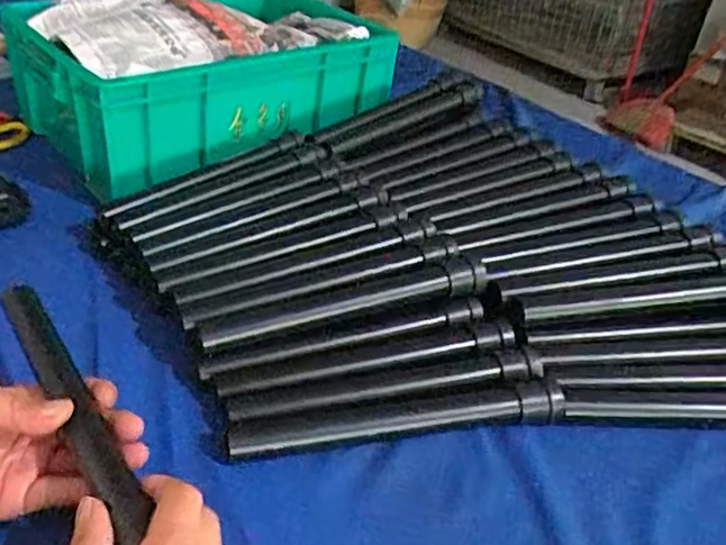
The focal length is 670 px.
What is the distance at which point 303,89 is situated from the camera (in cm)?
76.3

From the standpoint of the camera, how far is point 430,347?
1.786 ft

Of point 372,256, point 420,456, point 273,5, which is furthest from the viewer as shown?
point 273,5

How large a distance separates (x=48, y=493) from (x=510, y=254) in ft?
1.40

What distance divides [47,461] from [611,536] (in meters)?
0.36

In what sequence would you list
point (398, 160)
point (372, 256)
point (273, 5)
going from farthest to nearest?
point (273, 5) > point (398, 160) > point (372, 256)

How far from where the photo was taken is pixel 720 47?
2.46m

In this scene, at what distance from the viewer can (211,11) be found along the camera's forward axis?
764 mm

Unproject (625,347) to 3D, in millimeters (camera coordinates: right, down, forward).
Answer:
(215, 62, 574)

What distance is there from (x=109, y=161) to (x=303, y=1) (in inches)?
14.59

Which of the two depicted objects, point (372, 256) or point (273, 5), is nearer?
point (372, 256)

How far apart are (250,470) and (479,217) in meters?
0.36

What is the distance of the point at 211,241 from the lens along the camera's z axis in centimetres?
60.1

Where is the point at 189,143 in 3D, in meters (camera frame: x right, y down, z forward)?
(-0.185, -0.137, 0.705)

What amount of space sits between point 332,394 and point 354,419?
2.7 cm

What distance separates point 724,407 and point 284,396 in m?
0.34

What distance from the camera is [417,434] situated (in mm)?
488

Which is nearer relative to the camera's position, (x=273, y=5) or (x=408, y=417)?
(x=408, y=417)

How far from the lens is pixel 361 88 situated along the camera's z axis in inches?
33.56

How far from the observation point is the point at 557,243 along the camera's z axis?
2.163 ft

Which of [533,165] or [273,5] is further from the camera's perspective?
[273,5]

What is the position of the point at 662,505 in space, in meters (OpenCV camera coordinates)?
(0.199, 0.155, 0.468)

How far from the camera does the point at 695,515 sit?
1.529 ft
